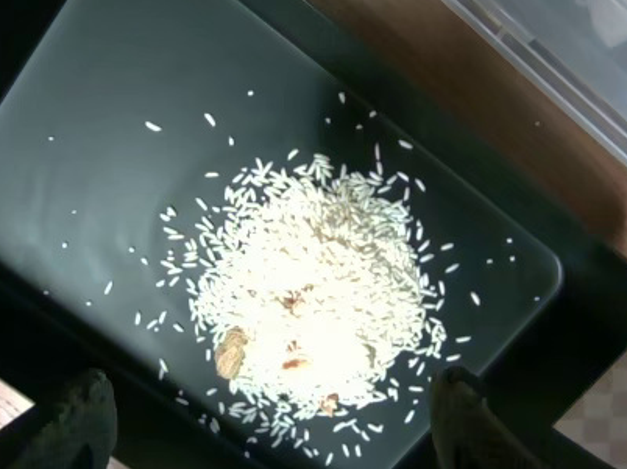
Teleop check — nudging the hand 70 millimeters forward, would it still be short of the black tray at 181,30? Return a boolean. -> true
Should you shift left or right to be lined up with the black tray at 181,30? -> left
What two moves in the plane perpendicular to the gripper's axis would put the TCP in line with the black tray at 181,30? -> 35 millimeters left; 49 millimeters up
